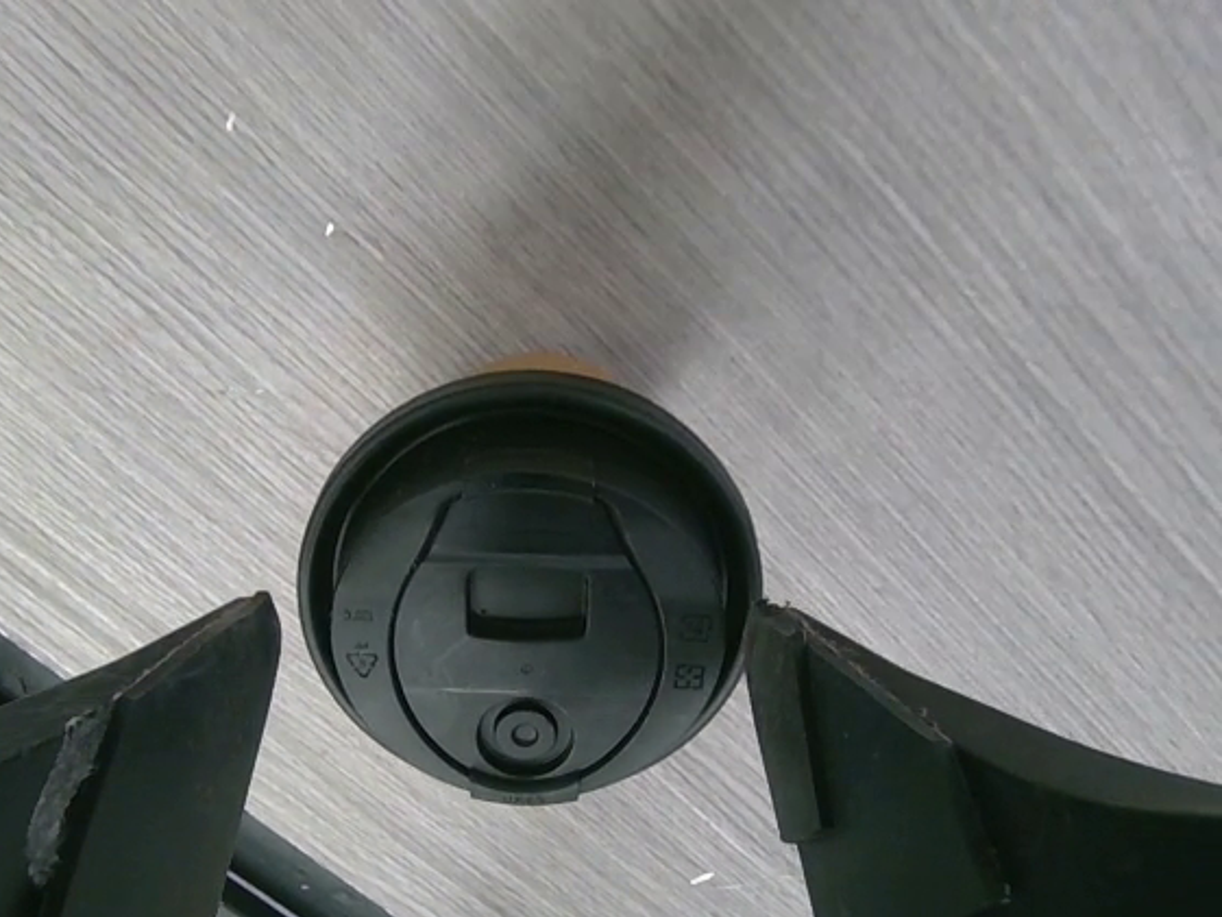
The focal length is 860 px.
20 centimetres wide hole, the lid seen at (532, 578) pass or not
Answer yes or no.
Yes.
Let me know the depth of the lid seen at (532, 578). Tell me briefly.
Seen from the camera, the lid seen at (532, 578) lies at a depth of 0.145 metres.
